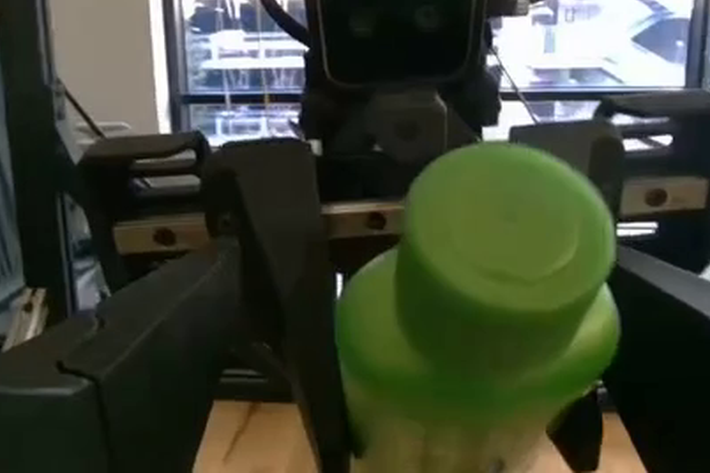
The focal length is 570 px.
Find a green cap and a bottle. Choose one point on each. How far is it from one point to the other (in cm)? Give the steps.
Green cap: at (507, 246), depth ≈ 5.9 cm
Bottle: at (479, 322), depth ≈ 5.9 cm
Offset in the image plane ≈ 0.8 cm
Depth offset = 5.9 − 5.9 = 0.0 cm
Straight-line distance = √(offset in the image plane² + depth offset²) = √(0.8² + 0.0²) = 0.8 cm
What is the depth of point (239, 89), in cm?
340.2
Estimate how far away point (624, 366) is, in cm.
8.7
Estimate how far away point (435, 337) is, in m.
0.06
